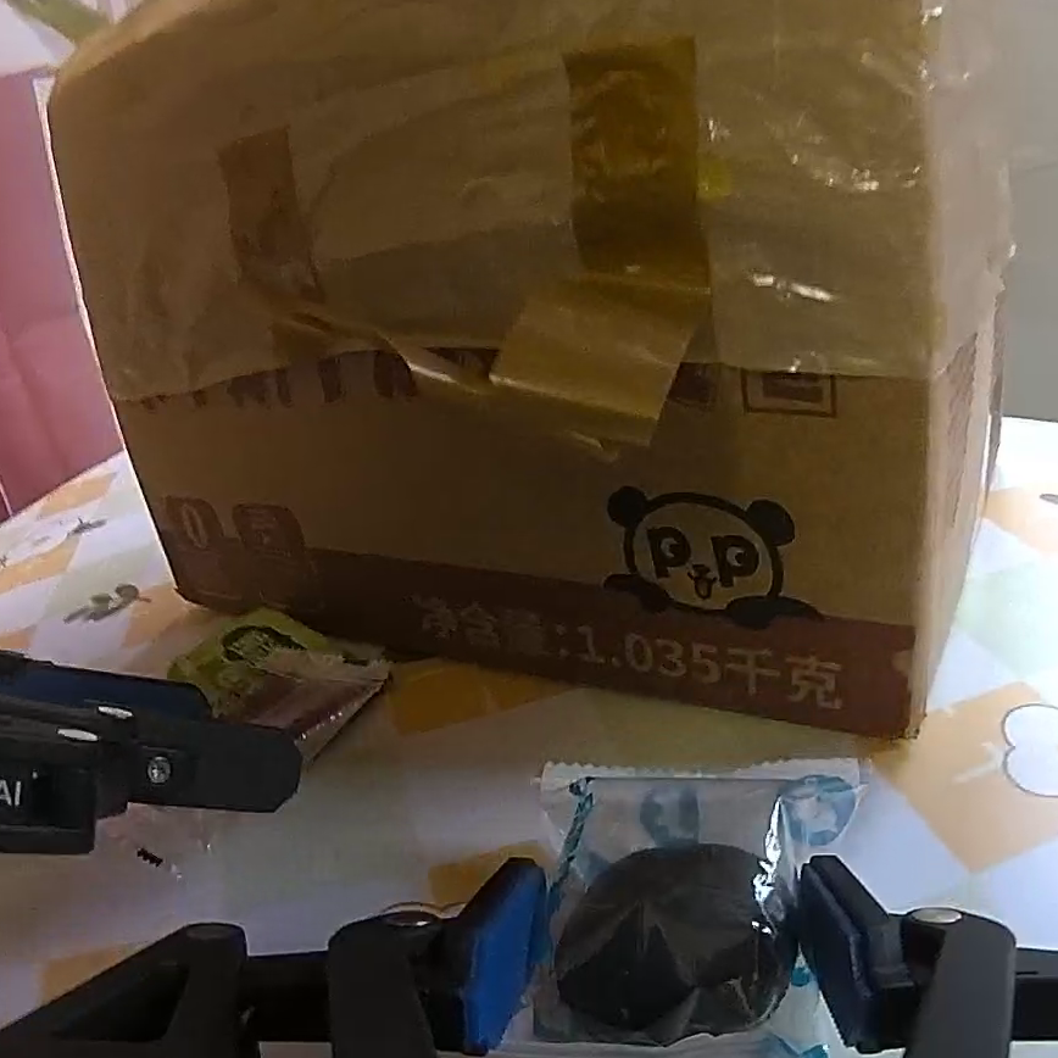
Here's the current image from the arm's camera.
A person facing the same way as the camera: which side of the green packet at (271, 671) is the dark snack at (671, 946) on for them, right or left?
right

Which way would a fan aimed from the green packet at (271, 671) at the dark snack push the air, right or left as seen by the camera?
right

